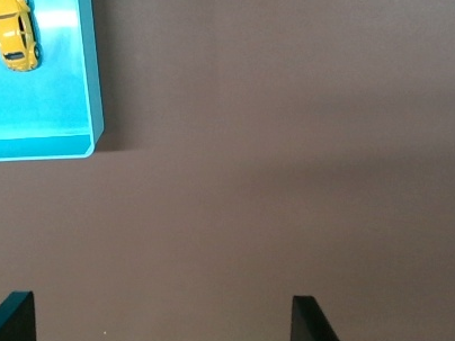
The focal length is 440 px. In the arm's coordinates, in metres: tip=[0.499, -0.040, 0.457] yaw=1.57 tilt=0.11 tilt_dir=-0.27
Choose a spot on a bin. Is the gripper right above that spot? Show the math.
Bin: at (85, 16)
Where the gripper would land: (193, 137)
Offset right in the image ≈ -0.128 m
Offset up in the image ≈ 0.161 m
Image right, in the arm's axes = (cos(yaw), sin(yaw)) = (cos(1.57), sin(1.57)) = (0.001, 1.000)
Image up, in the arm's axes = (-sin(yaw), cos(yaw)) = (-1.000, 0.001)
Move = offset right × image right + offset up × image up = -0.128 × (0.001, 1.000) + 0.161 × (-1.000, 0.001) = (-0.161, -0.128) m
New position = tip + move = (0.499, -0.040) + (-0.161, -0.128) = (0.338, -0.168) m
Length of the move = √((-0.161)² + (-0.128)²) = 0.206 m
Lined up (within 0.02 m)? 0.206 ≥ 0.02, so no
